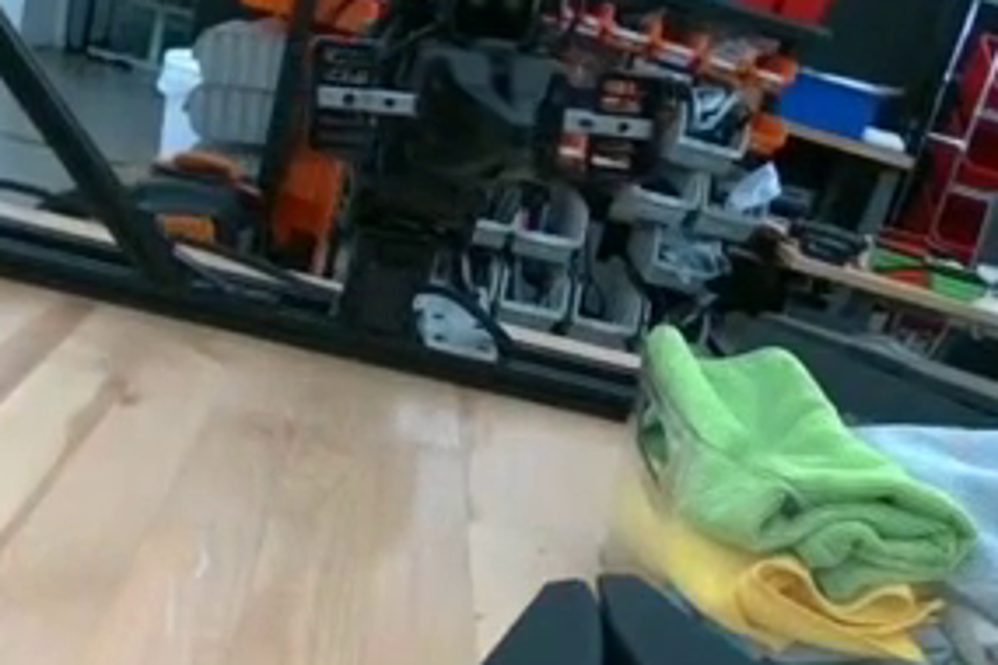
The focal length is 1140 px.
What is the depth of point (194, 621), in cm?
42.1
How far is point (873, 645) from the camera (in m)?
0.442
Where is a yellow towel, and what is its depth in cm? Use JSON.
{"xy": [747, 593], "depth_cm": 43.7}
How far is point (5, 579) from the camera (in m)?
0.415
